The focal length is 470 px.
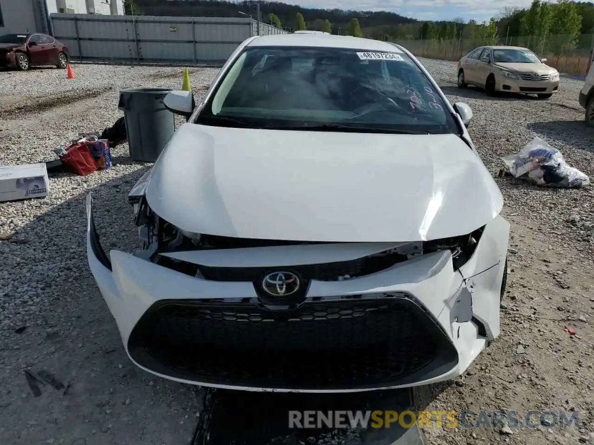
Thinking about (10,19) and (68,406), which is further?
(10,19)

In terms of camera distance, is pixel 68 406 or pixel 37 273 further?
pixel 37 273

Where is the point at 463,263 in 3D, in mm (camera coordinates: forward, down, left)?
(2018, 176, -713)

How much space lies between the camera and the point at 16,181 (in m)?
4.76

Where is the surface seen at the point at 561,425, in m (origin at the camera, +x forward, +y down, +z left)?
(2.21, 0.95, -1.24)

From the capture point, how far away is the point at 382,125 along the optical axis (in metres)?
2.88

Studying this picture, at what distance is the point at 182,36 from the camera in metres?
22.9

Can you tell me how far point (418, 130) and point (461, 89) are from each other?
13597mm

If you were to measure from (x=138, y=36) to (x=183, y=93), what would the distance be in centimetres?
2207

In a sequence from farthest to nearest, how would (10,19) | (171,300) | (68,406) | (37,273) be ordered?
(10,19) → (37,273) → (68,406) → (171,300)

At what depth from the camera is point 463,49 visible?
43344mm

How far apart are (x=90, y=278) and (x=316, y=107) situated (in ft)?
6.51

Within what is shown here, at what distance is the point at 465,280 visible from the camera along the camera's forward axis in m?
1.97

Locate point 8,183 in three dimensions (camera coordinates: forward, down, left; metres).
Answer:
(4.72, -0.39, 2.89)

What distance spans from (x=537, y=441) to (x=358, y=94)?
2.25 metres

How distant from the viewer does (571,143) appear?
7879mm

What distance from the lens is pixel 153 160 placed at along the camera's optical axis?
6188mm

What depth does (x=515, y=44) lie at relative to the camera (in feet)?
117

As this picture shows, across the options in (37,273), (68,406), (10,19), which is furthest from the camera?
(10,19)

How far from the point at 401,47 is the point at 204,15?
69.8 metres

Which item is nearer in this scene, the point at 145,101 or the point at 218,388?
the point at 218,388

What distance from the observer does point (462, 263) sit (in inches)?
79.5

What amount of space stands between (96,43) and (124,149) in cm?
1930
